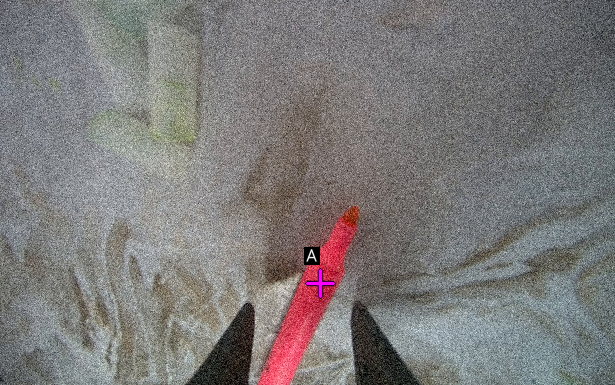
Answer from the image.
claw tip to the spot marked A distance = 2 cm
